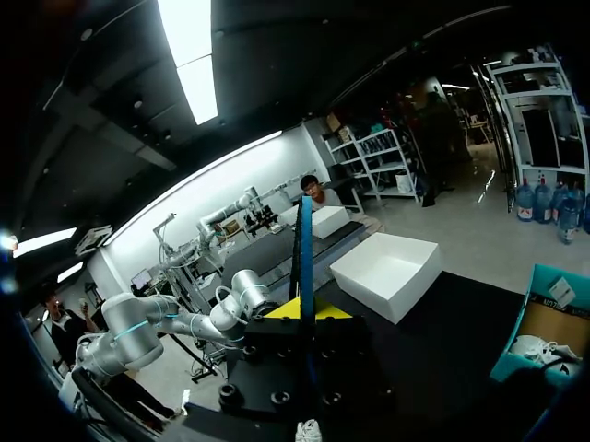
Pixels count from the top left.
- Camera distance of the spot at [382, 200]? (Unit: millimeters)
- around 4108 mm
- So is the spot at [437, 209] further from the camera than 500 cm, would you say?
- nope
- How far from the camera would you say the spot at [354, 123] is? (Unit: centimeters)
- around 346.8 cm
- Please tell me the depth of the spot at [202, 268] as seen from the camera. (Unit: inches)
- around 150.2 in
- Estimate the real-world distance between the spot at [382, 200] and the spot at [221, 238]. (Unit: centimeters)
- around 380.7 cm
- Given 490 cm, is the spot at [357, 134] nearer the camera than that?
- yep
